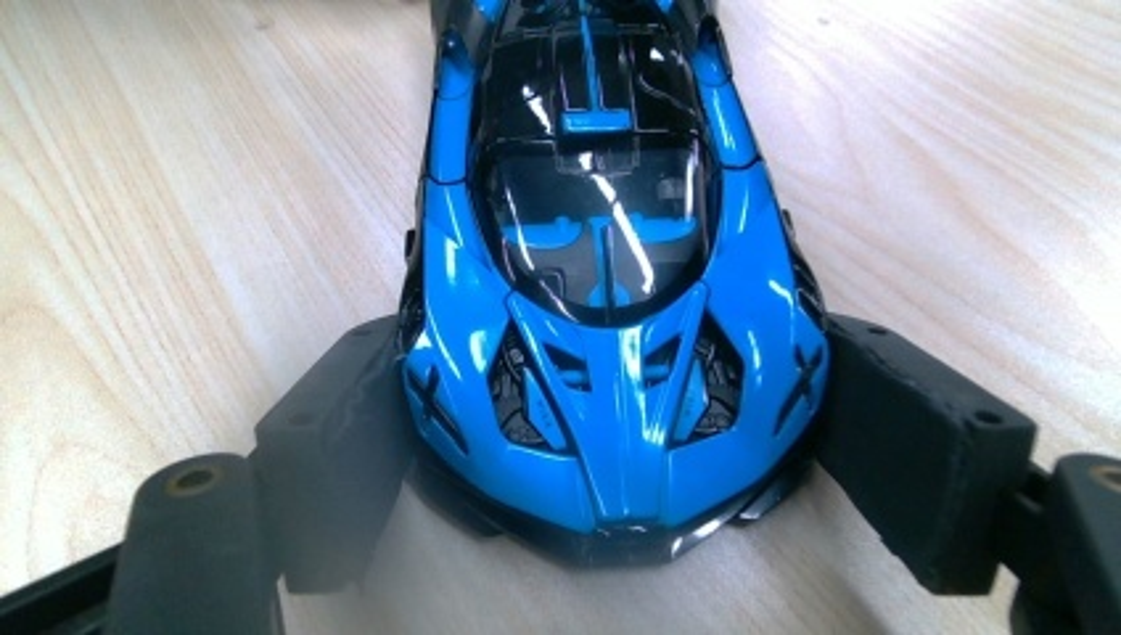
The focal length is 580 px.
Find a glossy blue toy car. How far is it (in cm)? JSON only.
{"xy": [612, 337], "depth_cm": 7.8}
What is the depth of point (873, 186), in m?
0.13
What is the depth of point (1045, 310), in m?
0.12
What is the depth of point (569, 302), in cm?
8.0
